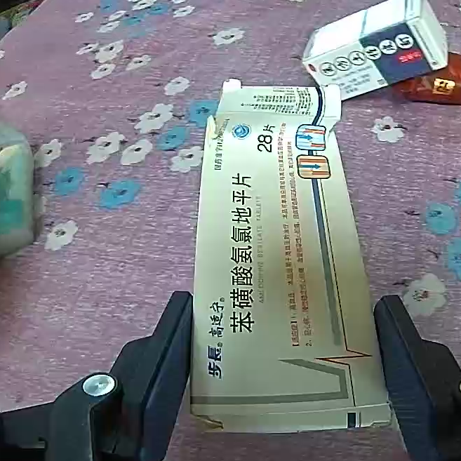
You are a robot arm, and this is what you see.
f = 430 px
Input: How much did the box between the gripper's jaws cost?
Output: I can't tell its price from the photo.
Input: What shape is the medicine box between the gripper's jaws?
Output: It is a long, flat rectangle.
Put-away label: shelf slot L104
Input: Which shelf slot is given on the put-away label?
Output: The label gives shelf slot L104.
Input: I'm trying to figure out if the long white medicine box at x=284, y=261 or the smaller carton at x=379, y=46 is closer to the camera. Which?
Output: long white medicine box
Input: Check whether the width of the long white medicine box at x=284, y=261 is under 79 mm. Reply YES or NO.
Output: YES
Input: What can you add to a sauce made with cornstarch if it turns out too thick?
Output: A little water or stock
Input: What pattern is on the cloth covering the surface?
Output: White and blue flowers
